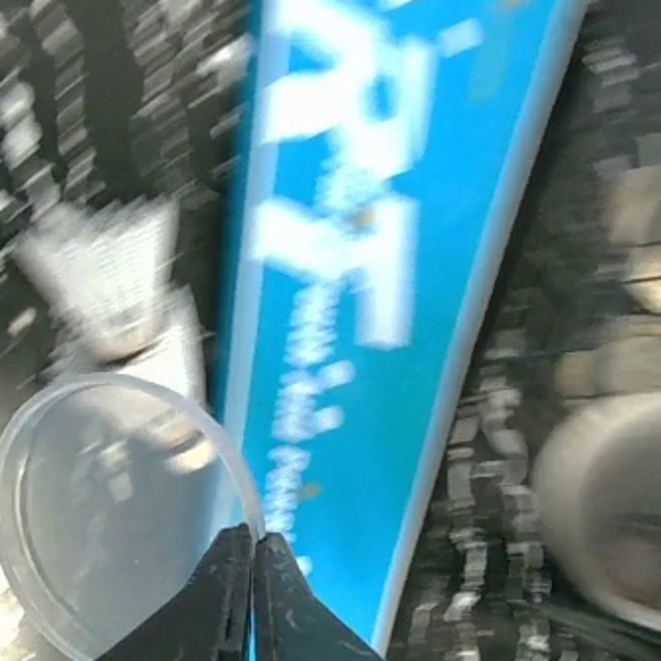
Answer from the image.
estimated width of the white shuttlecock @ (101, 264)	6.2 centimeters
